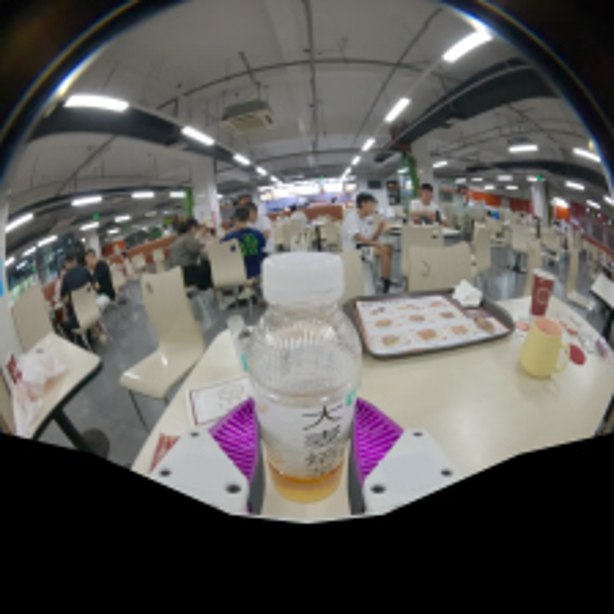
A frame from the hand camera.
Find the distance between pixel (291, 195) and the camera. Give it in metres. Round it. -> 7.2 metres.
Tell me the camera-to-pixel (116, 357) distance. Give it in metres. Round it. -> 2.1 metres.
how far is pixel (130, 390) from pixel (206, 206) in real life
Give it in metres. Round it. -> 7.0 metres.
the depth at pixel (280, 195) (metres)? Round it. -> 7.3 metres.
